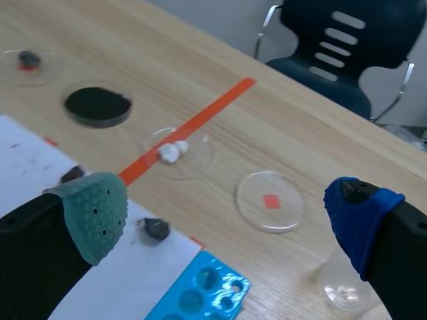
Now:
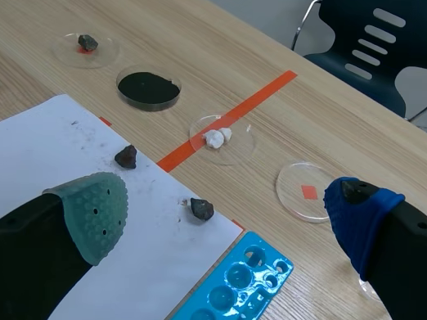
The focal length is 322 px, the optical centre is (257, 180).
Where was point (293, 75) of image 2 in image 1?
[252, 82]
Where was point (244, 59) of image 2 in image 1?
[200, 68]
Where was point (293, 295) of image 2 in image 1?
[257, 312]
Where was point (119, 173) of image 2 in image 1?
hidden
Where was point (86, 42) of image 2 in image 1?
[28, 59]
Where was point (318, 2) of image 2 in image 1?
[279, 7]
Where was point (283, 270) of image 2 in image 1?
[240, 289]
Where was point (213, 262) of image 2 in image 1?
[170, 284]
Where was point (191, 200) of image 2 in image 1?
[145, 220]
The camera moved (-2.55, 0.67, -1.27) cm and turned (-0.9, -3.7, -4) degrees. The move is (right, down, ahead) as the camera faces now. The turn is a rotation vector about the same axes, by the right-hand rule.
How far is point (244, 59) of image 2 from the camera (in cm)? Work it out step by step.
Same point in image 1: (200, 68)
Lens distortion: small
With the camera's turn undone = (200, 68) rotated by (0.9, 3.7, 4) degrees = (229, 60)
Shift in x = 229 − 244 = -15 px
Pixels from centre = 229 − 257 = -28 px
Depth = (focal length × move right − pixels from centre × move ahead) ÷ shift = (322 × (-2.55) − (-28) × (-1.27)) ÷ (-15) = (-821.1 − 35.56) ÷ (-15) = -856.66 ÷ (-15) = 57.1 cm
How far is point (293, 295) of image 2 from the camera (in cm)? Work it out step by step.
Same point in image 1: (257, 312)
Lens distortion: small
With the camera's turn undone = (257, 312) rotated by (0.9, 3.7, 4) degrees = (269, 307)
Shift in x = 269 − 293 = -24 px
Pixels from centre = 269 − 257 = 12 px
Depth = (focal length × move right − pixels from centre × move ahead) ÷ shift = (322 × (-2.55) − 12 × (-1.27)) ÷ (-24) = (-821.1 − (-15.24)) ÷ (-24) = -805.86 ÷ (-24) = 33.6 cm
